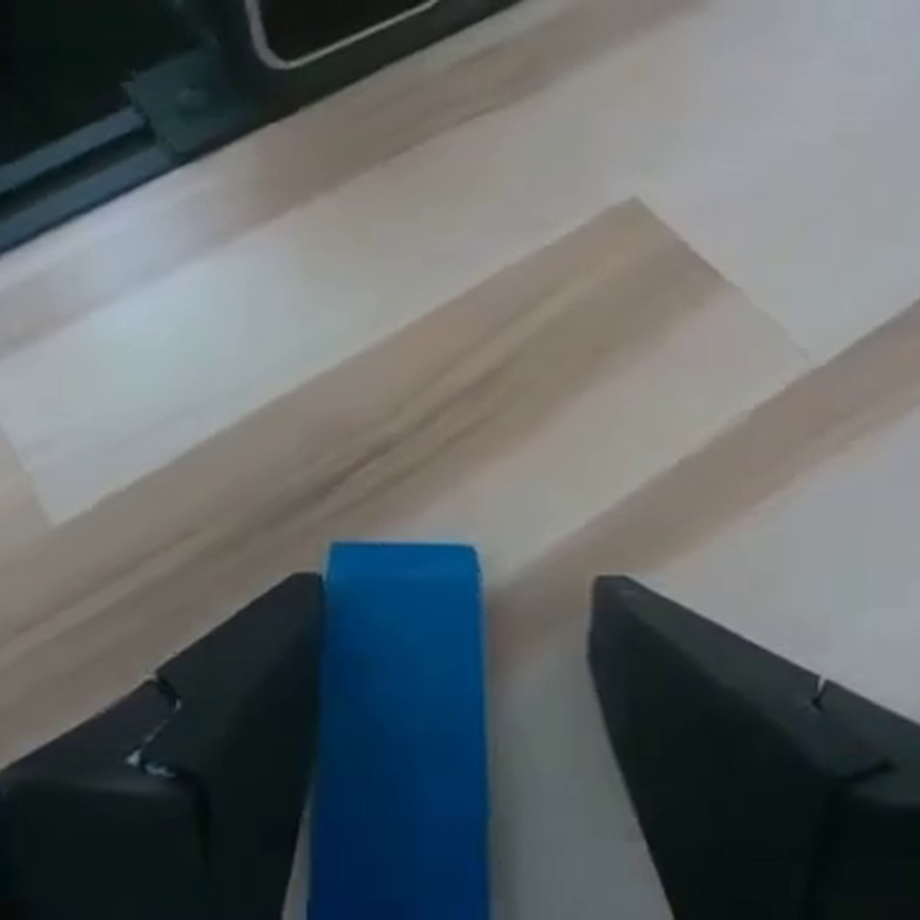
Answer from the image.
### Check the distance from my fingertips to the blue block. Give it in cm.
3.1

